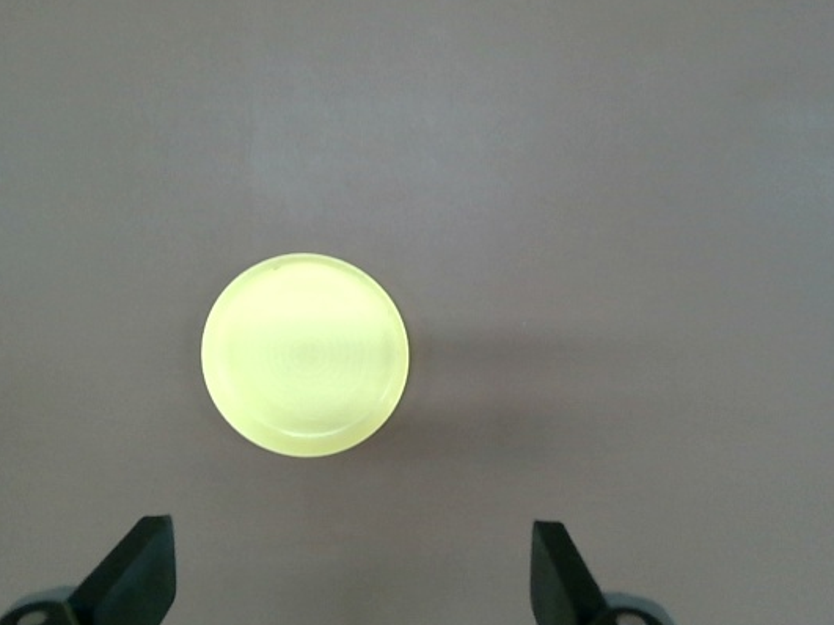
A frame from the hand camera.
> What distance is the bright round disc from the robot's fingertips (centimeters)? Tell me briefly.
40 cm in a straight line.
